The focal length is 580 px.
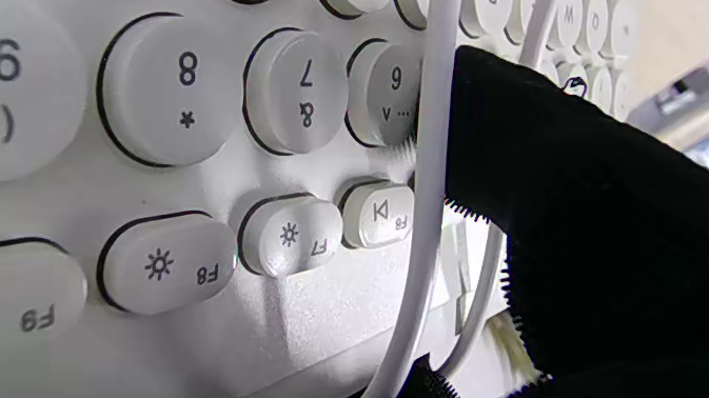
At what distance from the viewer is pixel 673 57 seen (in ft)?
1.759

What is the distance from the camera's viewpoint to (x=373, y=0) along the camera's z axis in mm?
89

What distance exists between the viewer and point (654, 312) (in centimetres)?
6.8

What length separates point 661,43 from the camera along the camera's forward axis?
469mm

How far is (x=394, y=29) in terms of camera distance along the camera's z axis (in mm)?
99

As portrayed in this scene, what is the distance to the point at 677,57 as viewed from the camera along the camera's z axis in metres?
0.546
